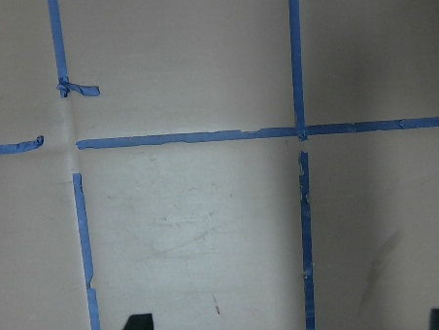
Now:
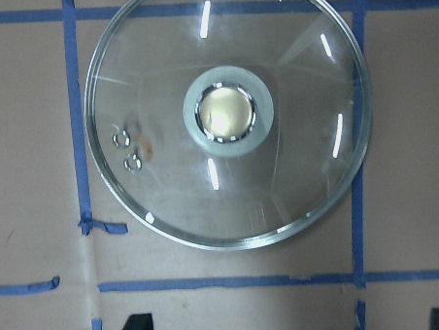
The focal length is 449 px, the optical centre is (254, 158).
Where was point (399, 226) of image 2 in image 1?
[334, 83]
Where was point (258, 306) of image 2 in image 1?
[215, 158]
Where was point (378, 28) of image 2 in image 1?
out of view
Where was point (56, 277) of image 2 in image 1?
[41, 137]
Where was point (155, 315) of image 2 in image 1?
[127, 169]
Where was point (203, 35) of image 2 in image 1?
out of view
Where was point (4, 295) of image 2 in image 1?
out of view
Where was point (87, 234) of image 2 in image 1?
[66, 96]
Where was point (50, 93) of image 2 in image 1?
out of view
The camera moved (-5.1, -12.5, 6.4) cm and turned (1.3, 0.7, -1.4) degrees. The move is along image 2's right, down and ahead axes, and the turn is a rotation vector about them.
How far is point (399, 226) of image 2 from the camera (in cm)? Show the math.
In image 1: (334, 83)
Lens distortion: small
Without the rotation = (334, 83) rotated by (-1.3, -0.7, 1.4) degrees = (330, 95)
Parallax in y = 95 − 226 = -131 px
Pixels from centre = 95 − 158 = -63 px
Depth = (focal length × move down − pixels from centre × move ahead) ÷ parallax = (449 × (-12.5) − (-63) × 6.4) ÷ (-131) = (-5612.5 − (-403.2)) ÷ (-131) = -5209.3 ÷ (-131) = 39.8 cm
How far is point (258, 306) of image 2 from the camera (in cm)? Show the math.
In image 1: (215, 158)
Lens distortion: small
Without the rotation = (215, 158) rotated by (-1.3, -0.7, 1.4) degrees = (209, 167)
Parallax in y = 167 − 306 = -139 px
Pixels from centre = 167 − 158 = 9 px
Depth = (focal length × move down − pixels from centre × move ahead) ÷ parallax = (449 × (-12.5) − 9 × 6.4) ÷ (-139) = (-5612.5 − 57.6) ÷ (-139) = -5670.1 ÷ (-139) = 40.8 cm
